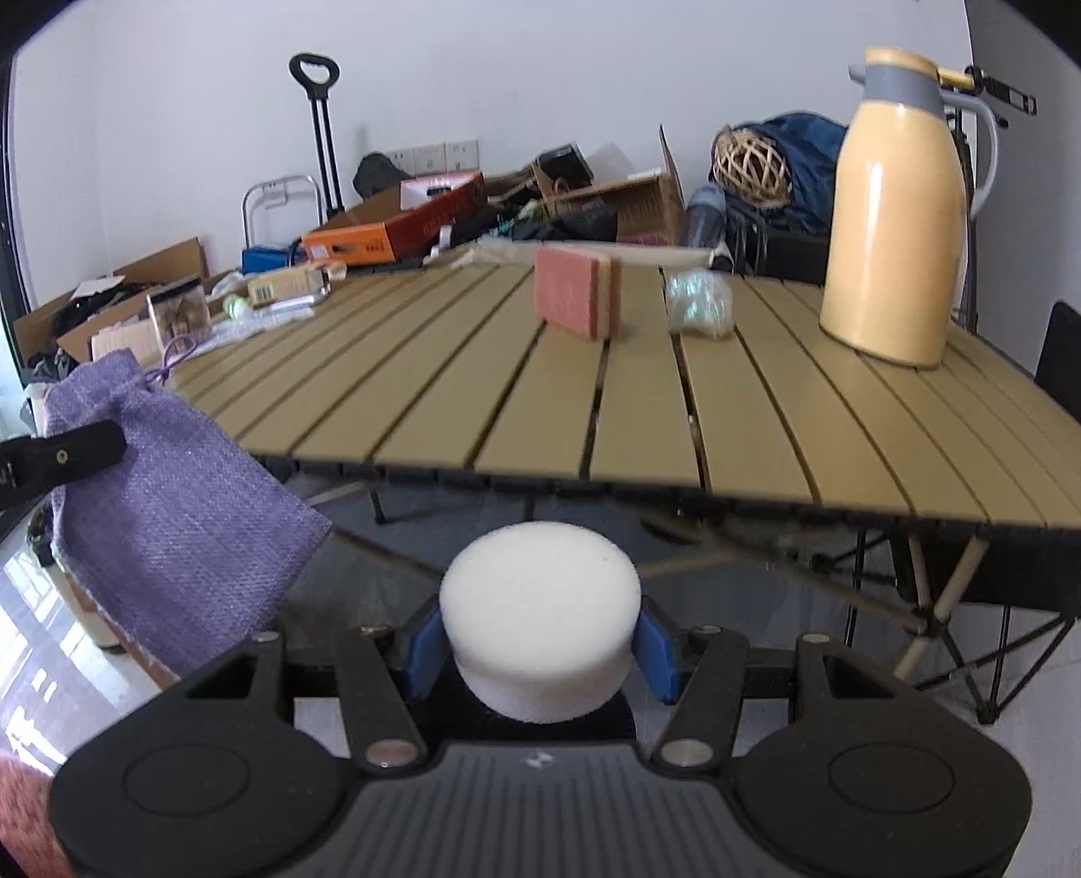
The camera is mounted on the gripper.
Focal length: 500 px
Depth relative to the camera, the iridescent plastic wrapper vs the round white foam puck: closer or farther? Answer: farther
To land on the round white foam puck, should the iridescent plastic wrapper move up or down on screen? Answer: down
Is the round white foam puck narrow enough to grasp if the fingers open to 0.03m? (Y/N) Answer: N
